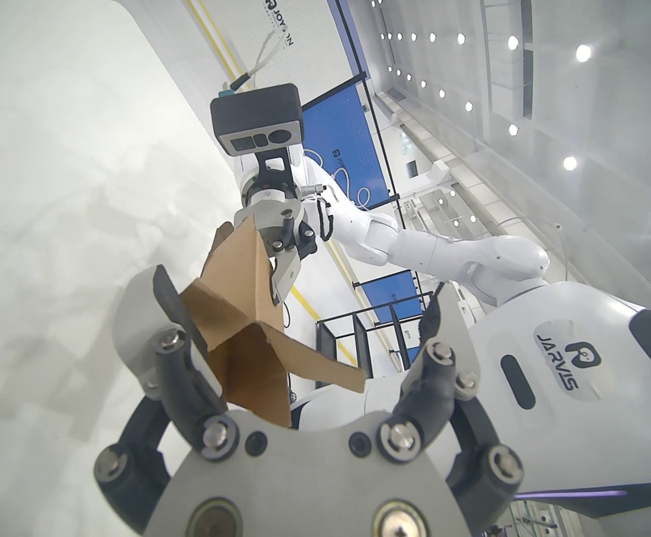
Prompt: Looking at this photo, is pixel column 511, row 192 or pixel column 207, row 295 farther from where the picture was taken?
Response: Pixel column 511, row 192

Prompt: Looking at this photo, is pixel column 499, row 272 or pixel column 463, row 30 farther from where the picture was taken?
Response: Pixel column 463, row 30

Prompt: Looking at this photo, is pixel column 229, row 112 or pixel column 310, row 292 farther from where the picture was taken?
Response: Pixel column 310, row 292

